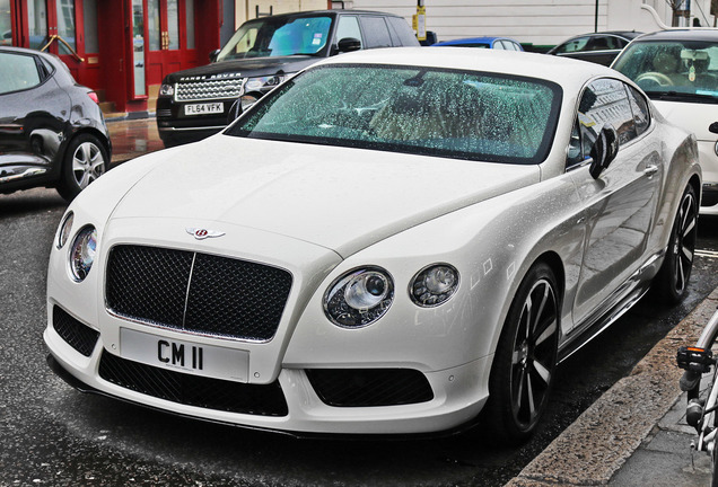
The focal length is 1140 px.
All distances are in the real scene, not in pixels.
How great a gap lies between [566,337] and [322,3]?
25.4 m

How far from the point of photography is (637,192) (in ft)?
18.9

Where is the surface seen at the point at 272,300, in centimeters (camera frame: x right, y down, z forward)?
(-30, 20, 395)

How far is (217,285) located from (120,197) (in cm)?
77

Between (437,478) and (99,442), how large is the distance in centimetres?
129

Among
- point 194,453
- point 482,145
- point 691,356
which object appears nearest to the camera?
point 691,356

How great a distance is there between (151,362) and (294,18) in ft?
37.1

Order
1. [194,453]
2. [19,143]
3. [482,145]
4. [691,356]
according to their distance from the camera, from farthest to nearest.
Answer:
[19,143] > [482,145] > [194,453] > [691,356]

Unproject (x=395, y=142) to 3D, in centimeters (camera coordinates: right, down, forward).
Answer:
(16, -45, 511)

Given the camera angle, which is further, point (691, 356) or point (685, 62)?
point (685, 62)

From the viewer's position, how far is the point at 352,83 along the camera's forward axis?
18.3 feet

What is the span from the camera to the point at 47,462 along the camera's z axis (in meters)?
4.15

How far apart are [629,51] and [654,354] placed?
564 cm

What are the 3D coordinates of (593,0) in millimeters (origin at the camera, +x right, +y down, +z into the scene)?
(8185, -8500, 39844)

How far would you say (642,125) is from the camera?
250 inches

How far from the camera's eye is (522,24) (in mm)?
40938

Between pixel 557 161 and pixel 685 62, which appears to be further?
pixel 685 62

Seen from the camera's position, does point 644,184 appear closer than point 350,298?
No

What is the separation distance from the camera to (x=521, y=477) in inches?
155

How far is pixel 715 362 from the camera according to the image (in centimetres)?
363

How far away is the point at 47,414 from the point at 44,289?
2392 mm

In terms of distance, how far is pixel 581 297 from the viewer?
5031 mm

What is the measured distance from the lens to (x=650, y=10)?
39094mm
